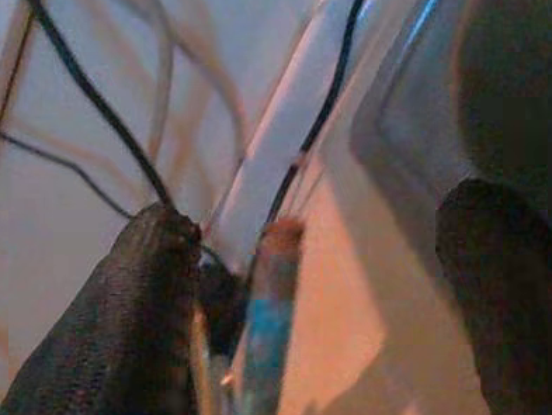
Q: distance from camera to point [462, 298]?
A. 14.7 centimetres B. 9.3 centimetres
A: B
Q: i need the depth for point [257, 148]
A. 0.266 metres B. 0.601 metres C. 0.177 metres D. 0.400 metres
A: D
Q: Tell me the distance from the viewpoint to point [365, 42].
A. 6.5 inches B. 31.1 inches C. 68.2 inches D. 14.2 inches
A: D
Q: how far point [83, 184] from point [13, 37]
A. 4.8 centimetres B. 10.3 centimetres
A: B
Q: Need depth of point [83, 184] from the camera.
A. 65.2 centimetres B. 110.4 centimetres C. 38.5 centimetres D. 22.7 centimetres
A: C
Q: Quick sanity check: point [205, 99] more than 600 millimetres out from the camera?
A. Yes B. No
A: B
